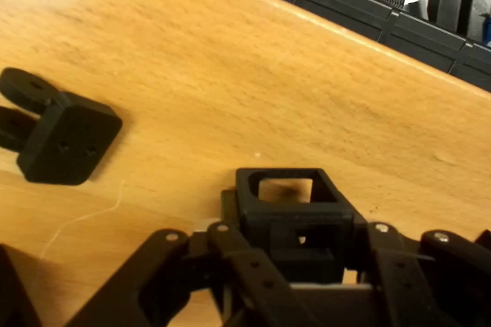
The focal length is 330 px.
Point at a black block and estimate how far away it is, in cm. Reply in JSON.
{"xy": [79, 124], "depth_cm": 13.4}
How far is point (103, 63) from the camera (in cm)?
14.7
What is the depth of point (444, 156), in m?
0.181
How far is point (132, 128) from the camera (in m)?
0.158
